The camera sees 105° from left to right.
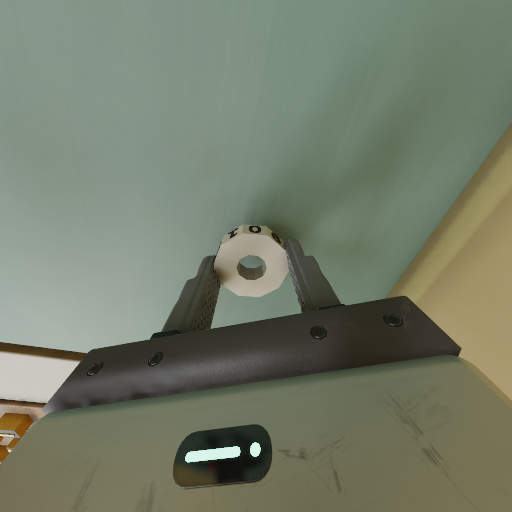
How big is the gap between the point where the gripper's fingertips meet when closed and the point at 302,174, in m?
0.08

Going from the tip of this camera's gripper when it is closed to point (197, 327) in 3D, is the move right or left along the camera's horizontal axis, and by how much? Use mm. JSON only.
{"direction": "left", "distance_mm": 25}

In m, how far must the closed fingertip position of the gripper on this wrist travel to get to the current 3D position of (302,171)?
0.08

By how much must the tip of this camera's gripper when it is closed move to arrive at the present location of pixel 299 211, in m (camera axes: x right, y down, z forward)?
(0.041, -0.041, 0.017)

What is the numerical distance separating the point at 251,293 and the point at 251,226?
0.05 meters

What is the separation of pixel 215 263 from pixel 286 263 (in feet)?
0.16

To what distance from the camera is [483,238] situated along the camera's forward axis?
153mm

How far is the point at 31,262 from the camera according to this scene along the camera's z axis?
189 millimetres

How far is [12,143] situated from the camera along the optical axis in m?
0.14

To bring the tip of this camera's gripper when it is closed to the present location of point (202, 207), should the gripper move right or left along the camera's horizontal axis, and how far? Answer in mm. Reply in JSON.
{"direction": "left", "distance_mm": 42}

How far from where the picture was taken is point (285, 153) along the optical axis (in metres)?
0.15

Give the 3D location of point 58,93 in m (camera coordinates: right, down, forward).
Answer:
(-0.130, -0.107, 0.129)

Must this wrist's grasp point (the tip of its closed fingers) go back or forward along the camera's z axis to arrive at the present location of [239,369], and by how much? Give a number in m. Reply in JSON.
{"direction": "back", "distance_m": 0.101}

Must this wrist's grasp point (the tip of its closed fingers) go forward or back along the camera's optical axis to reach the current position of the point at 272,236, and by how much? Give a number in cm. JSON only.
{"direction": "back", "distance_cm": 1.9}

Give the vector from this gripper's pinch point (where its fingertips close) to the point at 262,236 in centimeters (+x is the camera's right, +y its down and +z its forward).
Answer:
(0.7, -1.5, -2.4)

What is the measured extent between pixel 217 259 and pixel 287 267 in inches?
1.96

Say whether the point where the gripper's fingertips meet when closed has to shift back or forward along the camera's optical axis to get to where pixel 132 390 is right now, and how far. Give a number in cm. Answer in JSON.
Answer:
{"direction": "back", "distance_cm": 9.9}

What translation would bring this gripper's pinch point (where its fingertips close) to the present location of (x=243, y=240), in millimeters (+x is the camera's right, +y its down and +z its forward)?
(-5, -12, -23)

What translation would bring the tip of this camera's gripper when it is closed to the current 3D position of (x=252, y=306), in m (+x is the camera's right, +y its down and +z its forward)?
(-0.001, 0.055, 0.068)

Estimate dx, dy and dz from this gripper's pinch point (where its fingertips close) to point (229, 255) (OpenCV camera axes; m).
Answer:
(-0.015, -0.002, -0.018)
